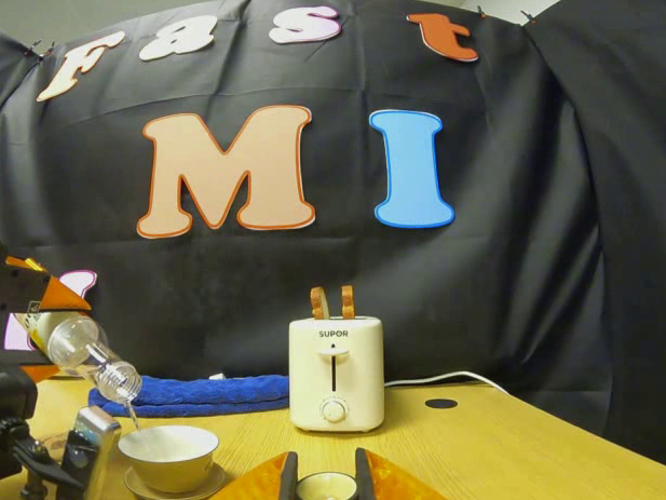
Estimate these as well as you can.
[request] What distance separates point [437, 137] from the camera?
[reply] 29.6 in
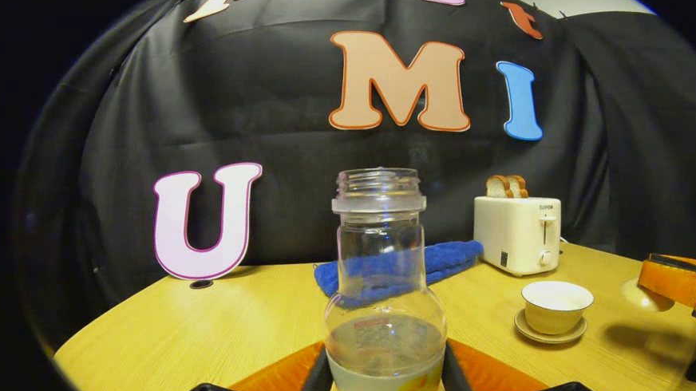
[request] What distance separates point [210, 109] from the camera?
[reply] 22.0 in
